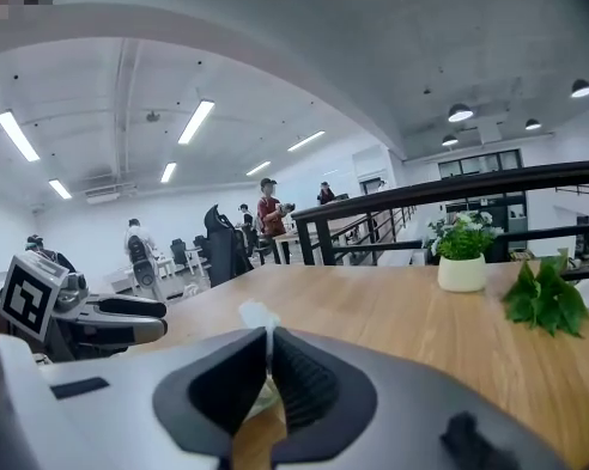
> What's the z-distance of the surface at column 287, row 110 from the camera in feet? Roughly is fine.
About 14 feet
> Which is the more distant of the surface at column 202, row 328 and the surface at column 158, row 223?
The surface at column 158, row 223
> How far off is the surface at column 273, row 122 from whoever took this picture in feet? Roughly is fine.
About 15 feet
